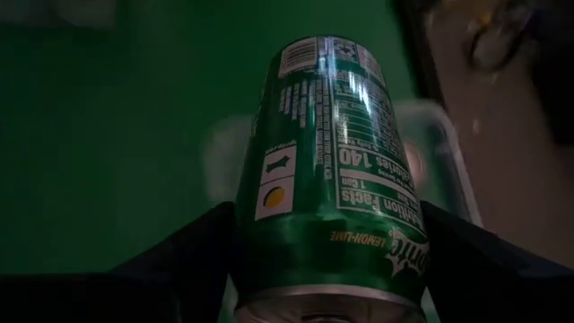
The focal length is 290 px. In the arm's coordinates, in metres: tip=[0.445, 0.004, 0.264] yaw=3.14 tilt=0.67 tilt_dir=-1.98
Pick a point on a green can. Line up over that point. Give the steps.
Green can: at (327, 179)
Spot straight below the gripper: (316, 212)
Gap right in the picture ~ -0.009 m, after correcting for the viewing angle (in raw pixels, the point is right of the landing spot)
Gap up in the picture ~ 0.006 m
Picture right, in the arm's axes = (cos(yaw), sin(yaw)) = (cos(3.14), sin(3.14)) = (-1.000, 0.002)
Picture up, in the arm's axes = (-sin(yaw), cos(yaw)) = (-0.002, -1.000)
Move = gap right * picture right + gap up * picture up = -0.009 * (-1.000, 0.002) + 0.006 * (-0.002, -1.000) = (0.009, -0.006) m
Goal = tip + move = (0.445, 0.004) + (0.009, -0.006) = (0.454, -0.002) m
Length of the move = sqrt(0.009**2 + (-0.006)**2) = 0.011 m
Lined up already (within 0.02 m)? 0.011 < 0.02, so yes
